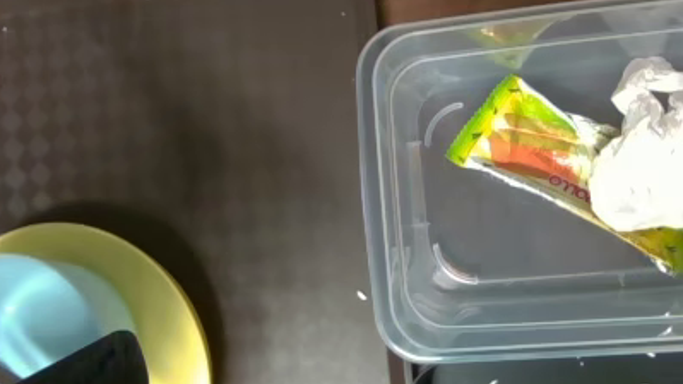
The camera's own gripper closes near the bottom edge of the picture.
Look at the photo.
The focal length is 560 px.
how far till the fingertips are even with the white tissue at (670, 150)
[centimeters] -> Roughly 16.8 cm.
Does the green-and-yellow wrapper at (524, 141) lie closer than 9 cm to the tips of the claw? Return a boolean. -> false
Which way should the end effector shift to line up with the white tissue at (670, 150), left or right? -> Right for the white tissue at (670, 150).
